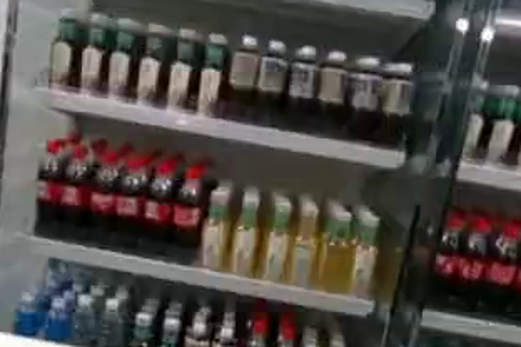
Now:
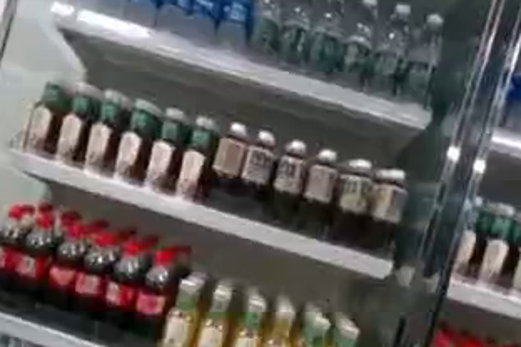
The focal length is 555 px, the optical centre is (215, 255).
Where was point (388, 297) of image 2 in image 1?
[403, 184]
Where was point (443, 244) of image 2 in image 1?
[452, 130]
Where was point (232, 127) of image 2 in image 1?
[244, 40]
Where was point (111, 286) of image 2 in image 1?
[148, 205]
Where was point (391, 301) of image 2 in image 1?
[406, 187]
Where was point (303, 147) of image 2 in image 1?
[312, 52]
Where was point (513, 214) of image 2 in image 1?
[518, 93]
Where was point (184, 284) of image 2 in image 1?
[215, 195]
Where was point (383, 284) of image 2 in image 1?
[397, 173]
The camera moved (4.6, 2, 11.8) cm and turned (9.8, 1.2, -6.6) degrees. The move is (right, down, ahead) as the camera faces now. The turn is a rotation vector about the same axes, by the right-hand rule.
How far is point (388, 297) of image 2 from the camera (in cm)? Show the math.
Match in image 1: (403, 184)
Lens distortion: small
Without the rotation = (403, 184) rotated by (-9.8, -1.2, 6.6) degrees = (391, 300)
Disparity in x = 391 − 388 = 3 px, too small to triangulate
Depth by eye ≈ 116.7 cm
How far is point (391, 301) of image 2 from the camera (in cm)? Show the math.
Match in image 1: (406, 187)
Lens distortion: small
Without the rotation = (406, 187) rotated by (-9.8, -1.2, 6.6) degrees = (394, 304)
Disparity in x = 394 − 391 = 3 px, too small to triangulate
Depth by eye ≈ 115.0 cm
